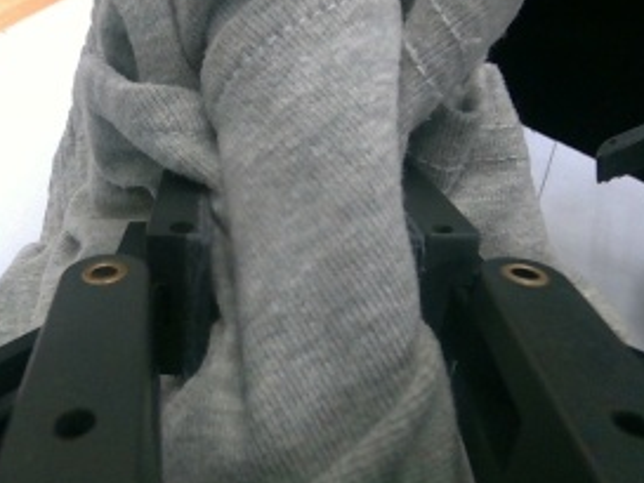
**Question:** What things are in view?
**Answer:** A bunched grey fabric item and the black fingers of a gripper are in view, over a pale surface.

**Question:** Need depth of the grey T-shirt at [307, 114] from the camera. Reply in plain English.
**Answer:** Maybe 80 millimeters.

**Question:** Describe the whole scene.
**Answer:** A close-up view shows a piece of soft grey fabric with visible stitching, bunched up between two black gripper fingers. The fingers have round holes, some with brass-coloured rims. Behind the fabric are a pale surface and a dark area at the upper right.

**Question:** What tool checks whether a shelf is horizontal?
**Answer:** A spirit level.

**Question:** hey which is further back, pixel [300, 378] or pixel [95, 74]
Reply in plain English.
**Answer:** That's pixel [95, 74].

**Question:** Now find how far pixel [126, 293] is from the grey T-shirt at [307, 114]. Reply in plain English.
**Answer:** Best guess: 39 millimeters.

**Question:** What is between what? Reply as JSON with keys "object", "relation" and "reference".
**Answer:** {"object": "grey fabric", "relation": "between", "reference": "black gripper fingers"}

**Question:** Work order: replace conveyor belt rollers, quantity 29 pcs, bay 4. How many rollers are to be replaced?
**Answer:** The work order calls for 29 pcs to be replaced.

